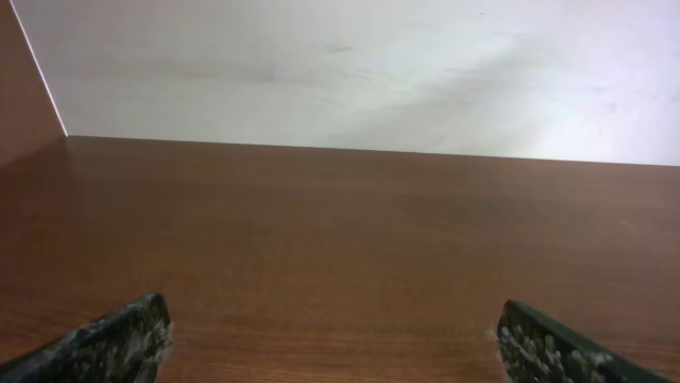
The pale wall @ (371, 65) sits 22.1 inches from the camera.
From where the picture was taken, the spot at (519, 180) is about 21.4 inches away.
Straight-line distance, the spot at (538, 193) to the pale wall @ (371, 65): 12.8 inches.
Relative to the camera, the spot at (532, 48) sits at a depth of 20.8 inches.
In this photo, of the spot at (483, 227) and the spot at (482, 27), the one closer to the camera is the spot at (483, 227).
